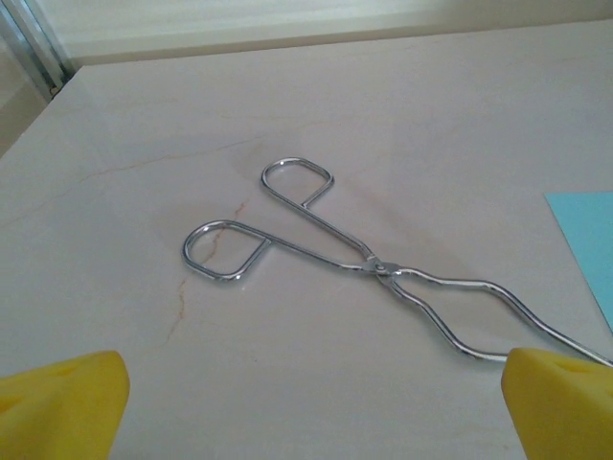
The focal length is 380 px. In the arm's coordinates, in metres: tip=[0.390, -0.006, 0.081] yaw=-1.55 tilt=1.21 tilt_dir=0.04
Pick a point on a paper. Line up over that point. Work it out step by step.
Paper: pixel (584, 215)
Where the gripper would land: (326, 445)
Gap right in the image ≈ 0.146 m
Gap up in the image ≈ 0.108 m
Image right, in the arm's axes = (cos(yaw), sin(yaw)) = (cos(-1.55), sin(-1.55)) = (0.021, -1.000)
Image up, in the arm's axes = (-sin(yaw), cos(yaw)) = (1.000, 0.021)
Move = gap right · image right + gap up · image up = 0.146 · (0.021, -1.000) + 0.108 · (1.000, 0.021) = (0.111, -0.144) m
Goal = tip + move = (0.390, -0.006) + (0.111, -0.144) = (0.501, -0.150) m
Distance to move = √(0.111² + (-0.144)²) = 0.182 m
Lined up already (within 0.02 m)? 0.182 ≥ 0.02, so no
